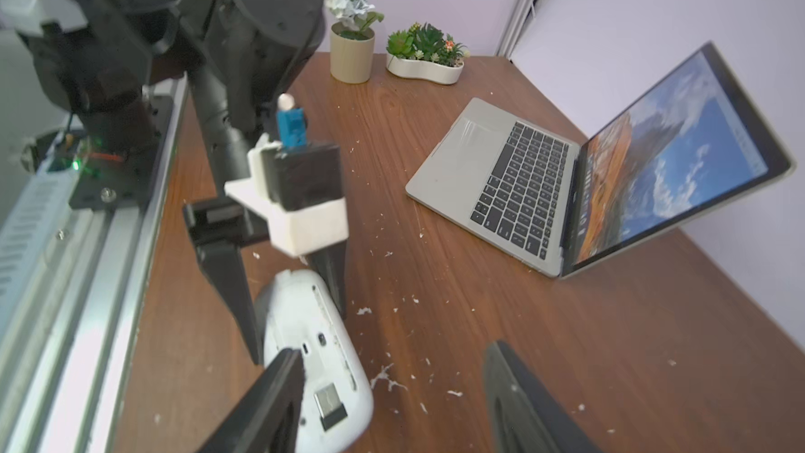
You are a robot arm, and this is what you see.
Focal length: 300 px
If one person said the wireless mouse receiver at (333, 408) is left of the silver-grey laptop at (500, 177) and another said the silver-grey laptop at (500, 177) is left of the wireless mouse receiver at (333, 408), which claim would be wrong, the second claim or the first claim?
The second claim
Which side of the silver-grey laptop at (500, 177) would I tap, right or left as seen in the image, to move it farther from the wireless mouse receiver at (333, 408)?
Left
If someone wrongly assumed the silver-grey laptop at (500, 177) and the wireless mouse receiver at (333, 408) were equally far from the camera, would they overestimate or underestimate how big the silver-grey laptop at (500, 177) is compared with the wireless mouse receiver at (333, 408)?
Underestimate
